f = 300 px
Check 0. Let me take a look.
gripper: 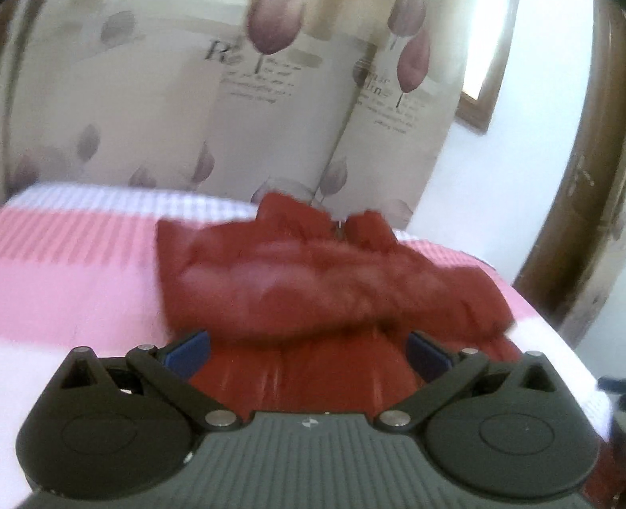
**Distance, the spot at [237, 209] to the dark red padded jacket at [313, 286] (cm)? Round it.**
approximately 32 cm

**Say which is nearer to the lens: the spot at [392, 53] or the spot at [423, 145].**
the spot at [392, 53]

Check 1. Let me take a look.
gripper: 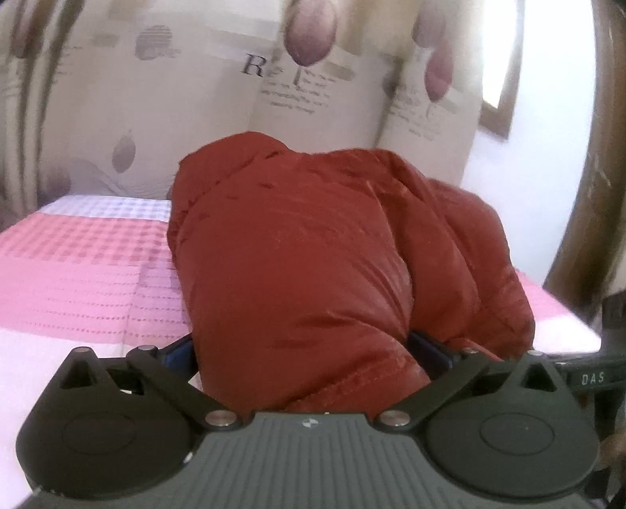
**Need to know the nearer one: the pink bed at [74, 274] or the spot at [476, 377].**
the spot at [476, 377]

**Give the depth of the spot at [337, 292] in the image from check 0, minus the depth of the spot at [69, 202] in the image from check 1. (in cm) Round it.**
-10 cm

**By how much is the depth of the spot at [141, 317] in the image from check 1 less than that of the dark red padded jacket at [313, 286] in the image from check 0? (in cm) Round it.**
5 cm

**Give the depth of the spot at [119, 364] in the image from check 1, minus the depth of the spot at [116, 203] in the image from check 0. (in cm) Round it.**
-36 cm

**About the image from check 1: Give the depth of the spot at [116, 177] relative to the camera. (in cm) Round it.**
approximately 47 cm

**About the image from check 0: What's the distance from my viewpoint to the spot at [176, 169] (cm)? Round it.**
approximately 50 cm

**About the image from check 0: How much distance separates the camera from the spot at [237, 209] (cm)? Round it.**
approximately 54 cm

